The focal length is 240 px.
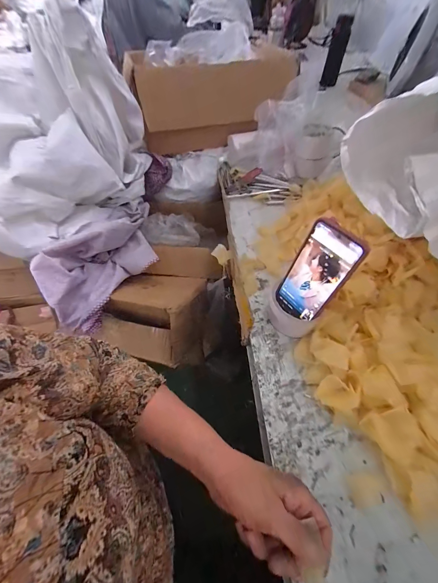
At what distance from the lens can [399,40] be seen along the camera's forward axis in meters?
1.382

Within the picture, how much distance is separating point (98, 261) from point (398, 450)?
2.176ft

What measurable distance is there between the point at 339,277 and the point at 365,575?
312 millimetres

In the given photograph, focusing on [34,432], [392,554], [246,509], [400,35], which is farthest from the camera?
[400,35]

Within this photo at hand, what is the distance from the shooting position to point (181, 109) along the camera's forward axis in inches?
25.02

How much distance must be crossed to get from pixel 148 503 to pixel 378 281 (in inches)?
17.82

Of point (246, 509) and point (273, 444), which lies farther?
point (273, 444)

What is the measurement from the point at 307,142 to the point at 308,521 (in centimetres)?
69.5

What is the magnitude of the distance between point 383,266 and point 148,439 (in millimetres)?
435

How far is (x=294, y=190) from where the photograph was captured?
595 mm

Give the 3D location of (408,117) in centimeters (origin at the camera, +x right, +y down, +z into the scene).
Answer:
(30.4, -28.1, 38.9)

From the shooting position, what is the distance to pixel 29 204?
1.612 ft

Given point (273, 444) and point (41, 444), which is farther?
point (273, 444)

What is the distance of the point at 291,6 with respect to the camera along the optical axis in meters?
1.498

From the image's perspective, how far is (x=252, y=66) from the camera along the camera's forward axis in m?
0.590

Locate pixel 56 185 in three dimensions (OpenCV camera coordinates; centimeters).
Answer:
(-34.2, -22.4, 50.8)

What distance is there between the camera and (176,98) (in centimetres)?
60.6

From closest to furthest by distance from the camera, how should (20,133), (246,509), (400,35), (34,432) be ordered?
(34,432) < (246,509) < (20,133) < (400,35)

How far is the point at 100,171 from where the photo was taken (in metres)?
0.537

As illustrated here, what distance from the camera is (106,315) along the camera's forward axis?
0.652m

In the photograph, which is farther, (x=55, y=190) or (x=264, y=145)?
(x=264, y=145)

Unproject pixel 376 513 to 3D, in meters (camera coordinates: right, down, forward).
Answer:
(0.176, 0.249, 0.271)

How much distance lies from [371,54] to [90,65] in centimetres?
195.4
